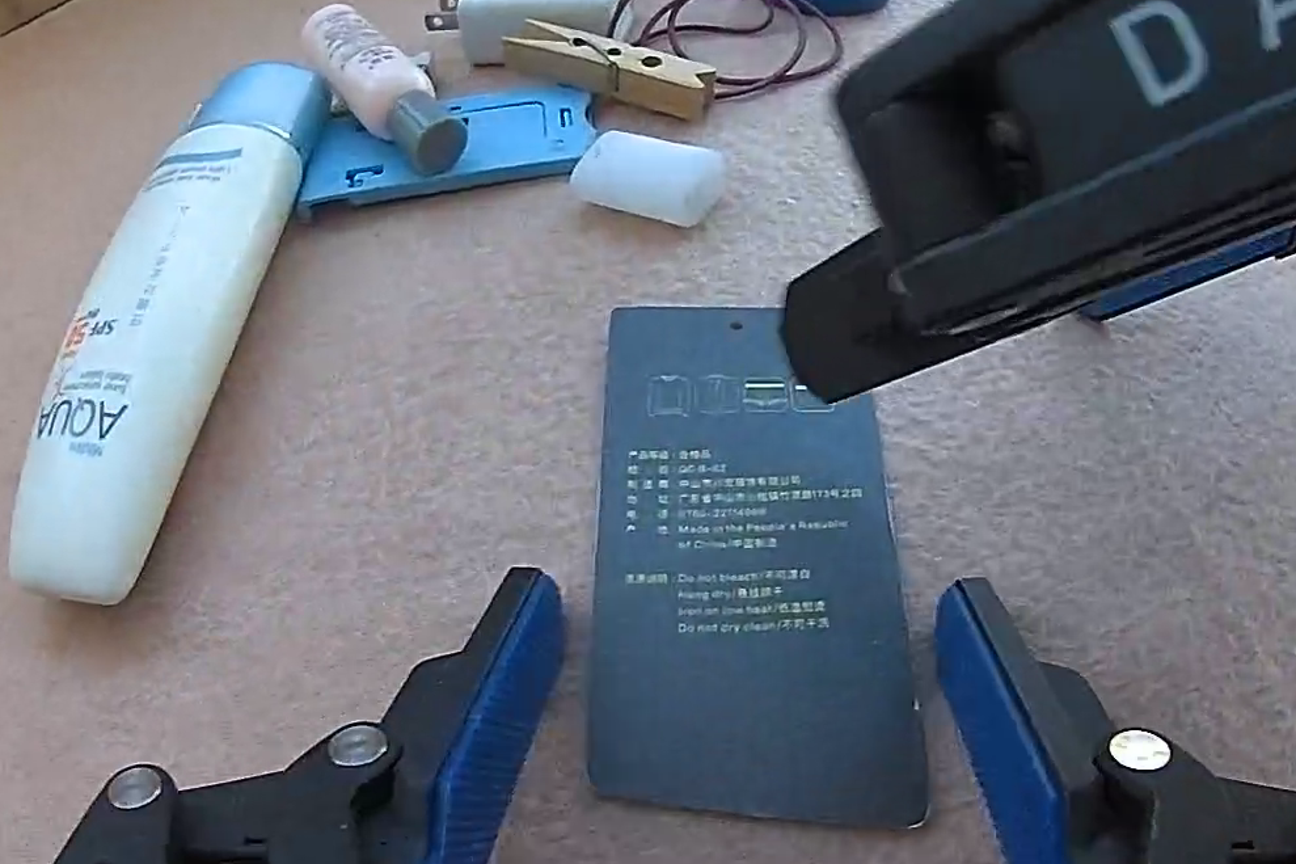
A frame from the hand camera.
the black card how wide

Just about 1.9in.

